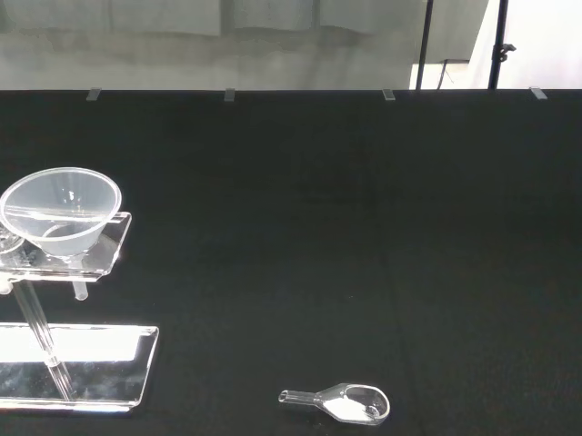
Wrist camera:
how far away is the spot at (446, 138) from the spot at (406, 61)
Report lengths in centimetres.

46.6cm

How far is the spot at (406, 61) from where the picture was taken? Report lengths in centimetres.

132.7cm

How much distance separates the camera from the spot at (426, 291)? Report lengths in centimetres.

66.7cm

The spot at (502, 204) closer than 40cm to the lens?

no

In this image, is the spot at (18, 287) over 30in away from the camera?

no

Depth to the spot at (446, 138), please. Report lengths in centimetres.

92.9cm

